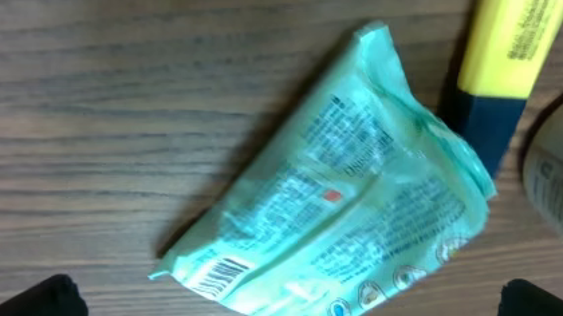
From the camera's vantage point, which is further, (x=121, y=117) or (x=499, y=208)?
(x=499, y=208)

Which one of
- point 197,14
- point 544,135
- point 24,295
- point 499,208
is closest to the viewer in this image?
point 24,295

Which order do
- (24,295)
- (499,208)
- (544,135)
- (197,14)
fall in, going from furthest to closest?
(499,208) → (544,135) → (197,14) → (24,295)

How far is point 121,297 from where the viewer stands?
197mm

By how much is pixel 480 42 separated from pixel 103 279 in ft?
0.572

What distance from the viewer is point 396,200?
143 millimetres

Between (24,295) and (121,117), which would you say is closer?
(24,295)

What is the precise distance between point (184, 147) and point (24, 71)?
0.185ft

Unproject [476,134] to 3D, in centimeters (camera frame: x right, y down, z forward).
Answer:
(6.7, -0.8, 14.8)

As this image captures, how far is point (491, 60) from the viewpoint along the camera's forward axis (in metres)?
0.134

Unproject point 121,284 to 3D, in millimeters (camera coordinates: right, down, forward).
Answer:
(-70, 55, 193)

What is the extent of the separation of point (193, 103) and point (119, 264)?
82 millimetres

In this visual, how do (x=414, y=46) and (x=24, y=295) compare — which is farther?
(x=414, y=46)

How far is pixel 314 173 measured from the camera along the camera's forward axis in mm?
143

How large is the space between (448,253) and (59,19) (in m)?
0.146

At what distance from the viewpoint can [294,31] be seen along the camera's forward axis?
0.140m

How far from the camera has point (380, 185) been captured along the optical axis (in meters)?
0.142

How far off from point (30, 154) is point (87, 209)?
0.029 meters

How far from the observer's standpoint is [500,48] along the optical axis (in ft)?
0.431

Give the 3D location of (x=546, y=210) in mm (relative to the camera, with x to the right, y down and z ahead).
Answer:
(101, 20, 163)

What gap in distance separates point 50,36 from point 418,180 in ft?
0.408

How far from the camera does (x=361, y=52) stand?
0.422 ft

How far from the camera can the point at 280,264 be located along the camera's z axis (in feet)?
0.528
